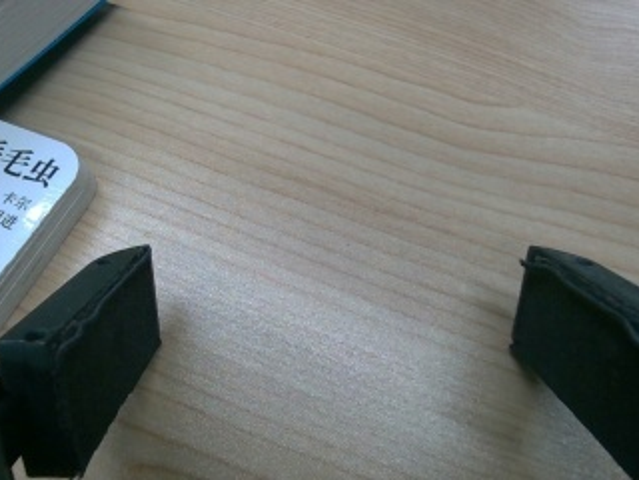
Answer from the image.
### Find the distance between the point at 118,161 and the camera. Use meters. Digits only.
0.120

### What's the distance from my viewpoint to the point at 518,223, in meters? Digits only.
0.116

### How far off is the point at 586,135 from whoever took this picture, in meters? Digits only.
0.130

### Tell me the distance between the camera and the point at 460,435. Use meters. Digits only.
0.092

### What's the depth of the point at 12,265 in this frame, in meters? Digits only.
0.094

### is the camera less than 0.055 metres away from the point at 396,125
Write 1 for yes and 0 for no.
0

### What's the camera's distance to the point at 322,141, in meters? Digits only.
0.126

